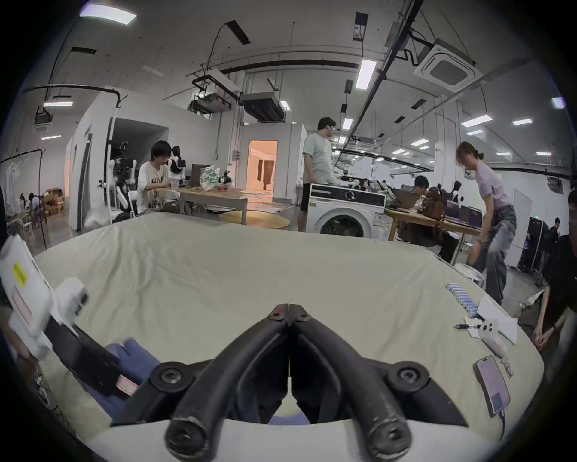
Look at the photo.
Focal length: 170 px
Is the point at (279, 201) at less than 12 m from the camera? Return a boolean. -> True
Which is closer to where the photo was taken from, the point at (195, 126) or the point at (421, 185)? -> The point at (421, 185), by the look of it.
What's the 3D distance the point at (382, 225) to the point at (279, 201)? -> Roughly 5.30 m.
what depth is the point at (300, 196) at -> Maybe 6.23 m.
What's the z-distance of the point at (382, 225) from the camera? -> The camera is 1.21 m from the point at (382, 225).
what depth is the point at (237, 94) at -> Somewhere near 4.41 m.
